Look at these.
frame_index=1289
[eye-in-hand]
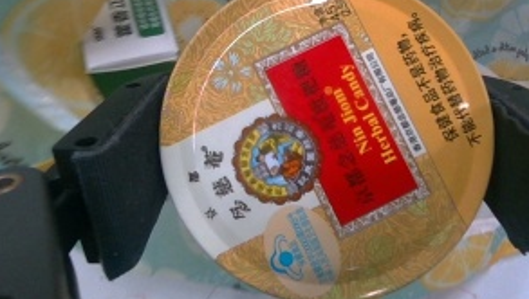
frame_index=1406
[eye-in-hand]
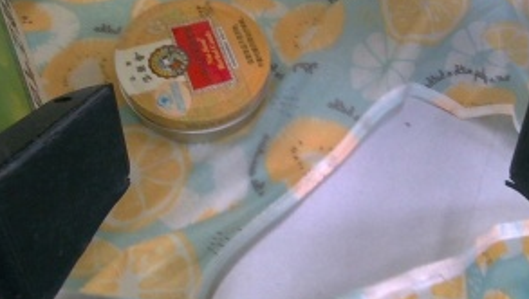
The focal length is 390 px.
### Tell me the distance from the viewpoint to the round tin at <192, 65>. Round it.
18 cm

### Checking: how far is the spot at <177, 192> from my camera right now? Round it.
17 cm

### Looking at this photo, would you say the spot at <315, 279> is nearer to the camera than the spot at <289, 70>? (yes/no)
Yes

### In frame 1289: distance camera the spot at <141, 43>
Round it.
13 cm

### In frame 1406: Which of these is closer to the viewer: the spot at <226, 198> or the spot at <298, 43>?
The spot at <226, 198>

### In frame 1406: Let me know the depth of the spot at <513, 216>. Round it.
18 cm

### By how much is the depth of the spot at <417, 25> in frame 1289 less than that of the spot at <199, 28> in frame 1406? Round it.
10 cm

